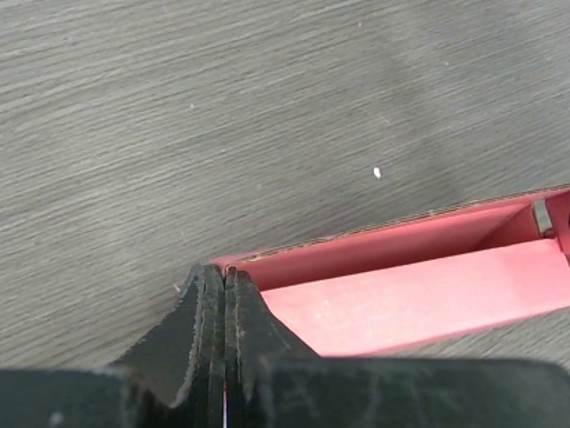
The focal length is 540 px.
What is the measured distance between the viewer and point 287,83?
10.67 inches

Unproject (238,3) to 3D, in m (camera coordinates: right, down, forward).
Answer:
(-0.024, -0.107, 0.275)

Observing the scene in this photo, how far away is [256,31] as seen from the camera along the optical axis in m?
0.273

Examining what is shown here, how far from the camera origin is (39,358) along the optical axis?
0.203 meters

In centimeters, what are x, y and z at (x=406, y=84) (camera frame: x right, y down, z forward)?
(6.3, -6.8, 29.3)

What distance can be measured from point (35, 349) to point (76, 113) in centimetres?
10.2

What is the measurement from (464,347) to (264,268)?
14.3 centimetres

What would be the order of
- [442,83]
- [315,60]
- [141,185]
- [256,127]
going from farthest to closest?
[442,83]
[315,60]
[256,127]
[141,185]

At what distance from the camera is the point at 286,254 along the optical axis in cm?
16.3

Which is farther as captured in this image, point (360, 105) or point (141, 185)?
point (360, 105)

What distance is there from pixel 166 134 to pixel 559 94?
229mm

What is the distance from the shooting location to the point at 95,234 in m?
0.222

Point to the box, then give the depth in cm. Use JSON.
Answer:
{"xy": [414, 298], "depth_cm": 16.8}

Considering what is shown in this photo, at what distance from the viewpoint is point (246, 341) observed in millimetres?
92

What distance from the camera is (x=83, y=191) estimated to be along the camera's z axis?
225mm

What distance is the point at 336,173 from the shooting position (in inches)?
10.46

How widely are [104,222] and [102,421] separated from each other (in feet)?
0.670

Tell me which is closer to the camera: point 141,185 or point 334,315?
point 334,315
